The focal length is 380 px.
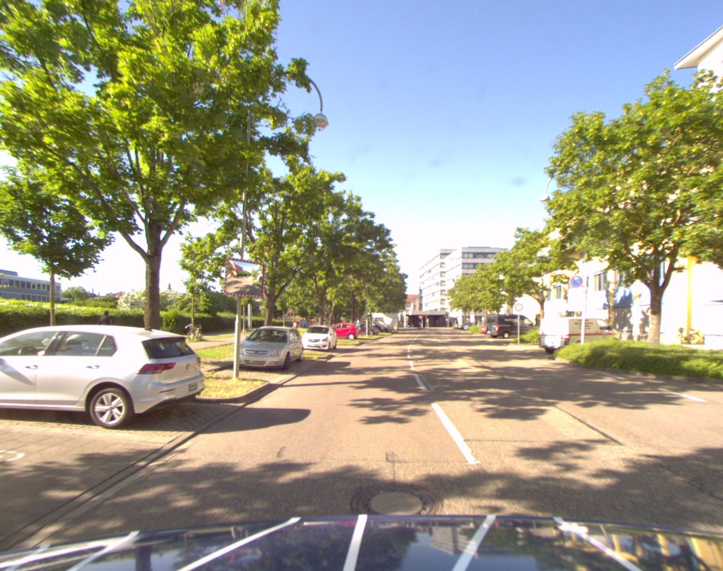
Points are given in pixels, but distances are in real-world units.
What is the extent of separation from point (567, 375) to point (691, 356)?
4555 millimetres

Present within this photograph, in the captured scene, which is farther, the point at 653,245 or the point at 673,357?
the point at 653,245

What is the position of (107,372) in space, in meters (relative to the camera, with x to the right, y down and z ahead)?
(-3.68, 1.28, 5.42)

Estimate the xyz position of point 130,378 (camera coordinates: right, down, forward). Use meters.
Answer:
(-3.33, 1.36, 5.39)

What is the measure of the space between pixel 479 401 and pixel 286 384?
5478 millimetres

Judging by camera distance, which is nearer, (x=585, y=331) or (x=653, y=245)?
(x=653, y=245)

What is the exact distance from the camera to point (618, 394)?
9075mm

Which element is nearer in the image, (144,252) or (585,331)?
(144,252)

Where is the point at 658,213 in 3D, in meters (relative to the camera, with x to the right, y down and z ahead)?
(9.40, -2.21, 12.25)

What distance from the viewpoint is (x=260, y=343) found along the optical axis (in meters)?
13.4

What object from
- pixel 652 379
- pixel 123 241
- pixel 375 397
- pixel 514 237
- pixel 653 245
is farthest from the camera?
pixel 514 237

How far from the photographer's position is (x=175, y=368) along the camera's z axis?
19.6ft

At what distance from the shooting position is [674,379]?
10.9 metres

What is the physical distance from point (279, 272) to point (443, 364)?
8.59m

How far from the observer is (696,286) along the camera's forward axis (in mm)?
24083

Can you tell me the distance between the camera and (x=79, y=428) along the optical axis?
229 inches

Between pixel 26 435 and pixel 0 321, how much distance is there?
12167 mm

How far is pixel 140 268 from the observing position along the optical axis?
9.35m

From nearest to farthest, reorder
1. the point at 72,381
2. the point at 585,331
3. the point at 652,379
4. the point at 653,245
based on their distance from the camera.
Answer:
the point at 72,381
the point at 652,379
the point at 653,245
the point at 585,331

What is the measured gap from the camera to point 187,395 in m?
6.15

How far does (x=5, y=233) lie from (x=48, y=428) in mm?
9720

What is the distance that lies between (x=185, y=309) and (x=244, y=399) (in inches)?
1155

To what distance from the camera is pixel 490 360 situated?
57.7 feet
